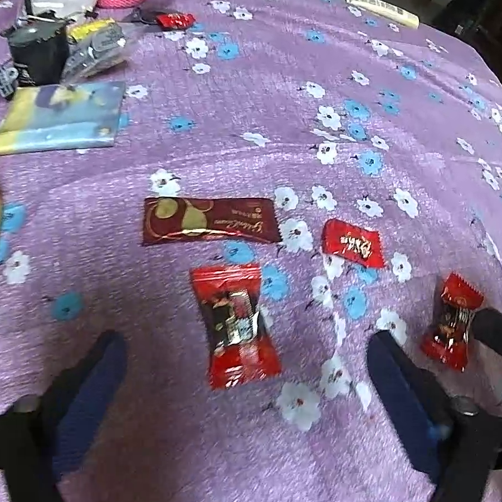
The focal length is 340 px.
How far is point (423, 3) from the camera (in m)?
2.985
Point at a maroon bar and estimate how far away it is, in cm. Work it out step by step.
Pixel: (210, 221)
Edge pixels: (143, 221), (276, 219)
Size in pixels = sqrt((276 - 143)^2 + (221 - 219)^2) = 133 px
True size: about 8.4 cm
Depth = focal length * true size / size in pixels = 340 * 8.4 / 133 = 21.5 cm
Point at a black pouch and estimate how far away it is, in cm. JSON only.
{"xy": [40, 47], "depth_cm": 22.0}
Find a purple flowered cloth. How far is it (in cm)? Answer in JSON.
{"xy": [388, 61], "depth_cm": 37.7}
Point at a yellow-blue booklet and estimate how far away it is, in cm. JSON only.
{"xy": [62, 120], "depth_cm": 22.9}
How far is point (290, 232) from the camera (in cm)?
21.7
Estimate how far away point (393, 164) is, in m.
0.267
